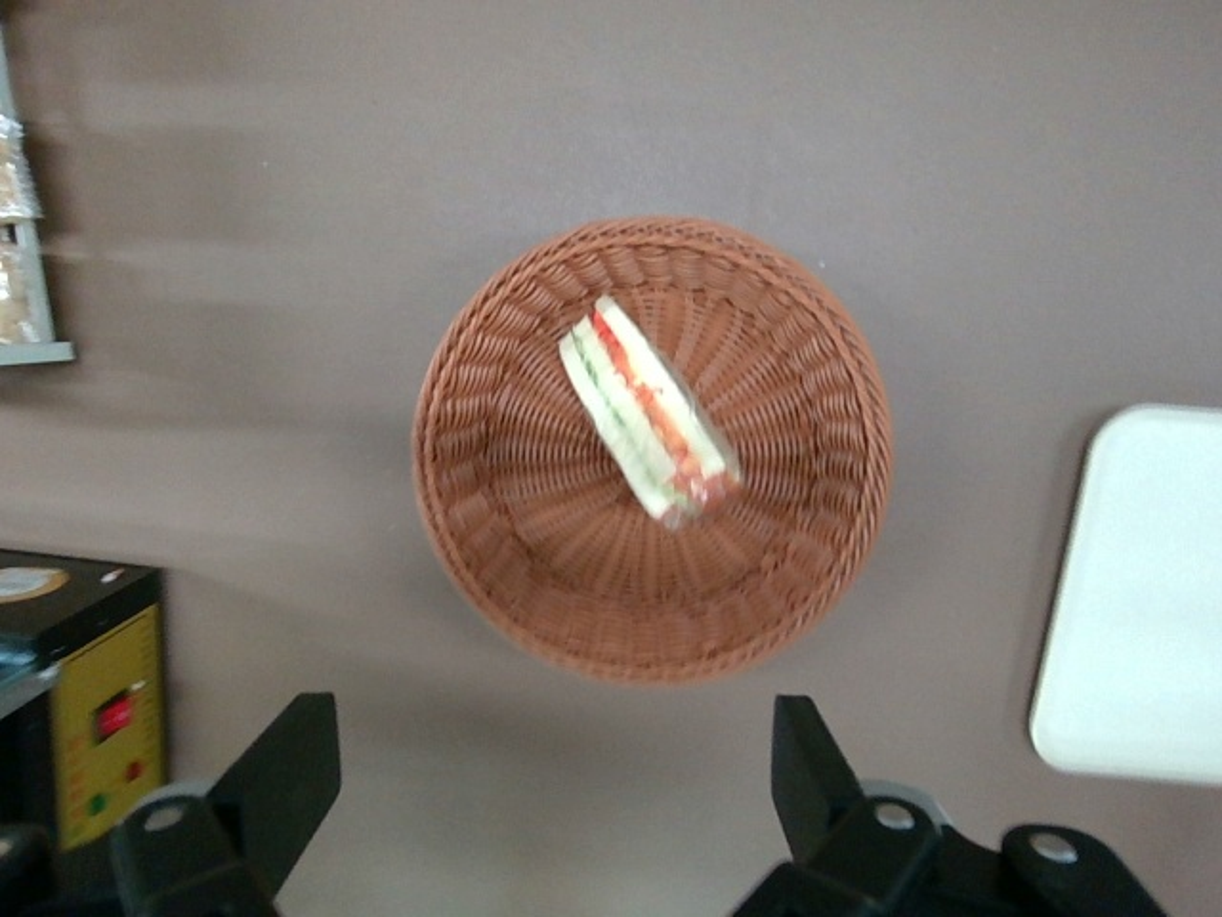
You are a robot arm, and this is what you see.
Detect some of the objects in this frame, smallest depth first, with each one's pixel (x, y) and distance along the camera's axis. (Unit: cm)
- wrapped sandwich: [665, 447]; 38.7 cm
- yellow and black machine: [83, 709]; 46.9 cm
- grey metal rack: [37, 352]; 48.2 cm
- brown wicker basket: [522, 505]; 50.8 cm
- white tray: [1129, 684]; 52.5 cm

